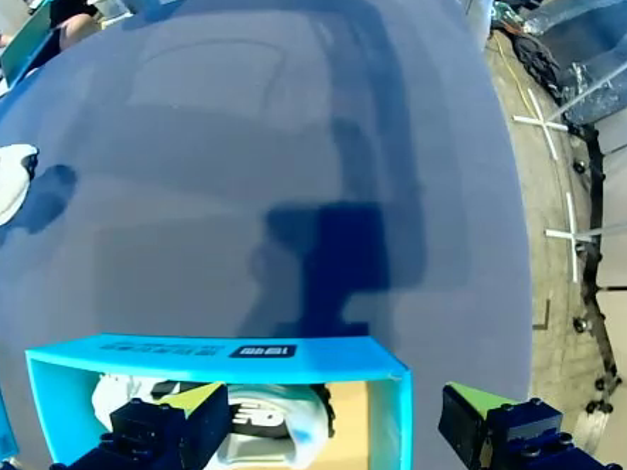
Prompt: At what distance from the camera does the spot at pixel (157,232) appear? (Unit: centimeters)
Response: Approximately 34.5 cm.

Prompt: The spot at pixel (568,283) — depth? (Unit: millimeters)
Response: Approximately 1078 mm.

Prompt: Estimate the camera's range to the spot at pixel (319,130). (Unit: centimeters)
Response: Approximately 36.5 cm.

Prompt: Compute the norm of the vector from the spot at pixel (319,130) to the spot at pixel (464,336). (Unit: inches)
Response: Approximately 12.3 in.

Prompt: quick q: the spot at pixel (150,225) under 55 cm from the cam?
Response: Yes.

